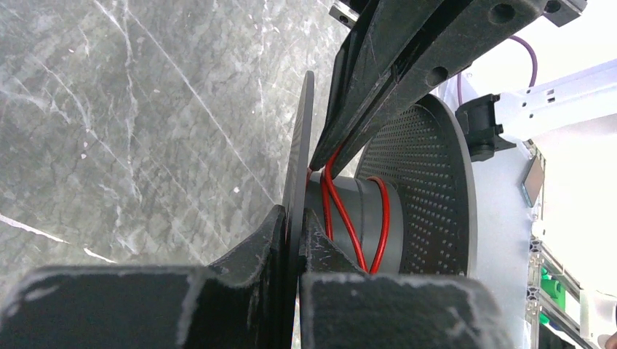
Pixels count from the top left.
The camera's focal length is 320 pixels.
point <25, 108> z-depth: 0.258 meters.
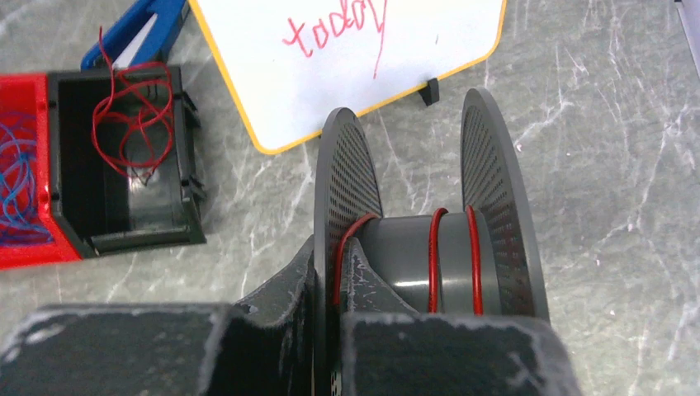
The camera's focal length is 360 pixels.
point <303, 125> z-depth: 0.409 meters.
